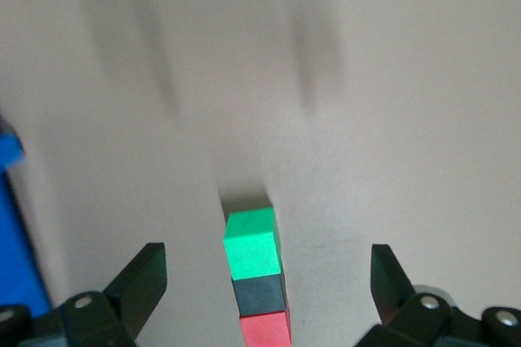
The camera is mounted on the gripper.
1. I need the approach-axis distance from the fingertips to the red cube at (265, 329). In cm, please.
6.8 cm forward.
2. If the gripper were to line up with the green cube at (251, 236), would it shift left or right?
Left, as far as I can tell.
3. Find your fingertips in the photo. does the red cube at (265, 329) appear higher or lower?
The red cube at (265, 329) is lower in the photo.
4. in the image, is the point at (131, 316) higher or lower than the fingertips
In the image, the point at (131, 316) appears lower than the fingertips.
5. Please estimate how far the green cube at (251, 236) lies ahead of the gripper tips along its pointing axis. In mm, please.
The green cube at (251, 236) is 57 mm ahead.
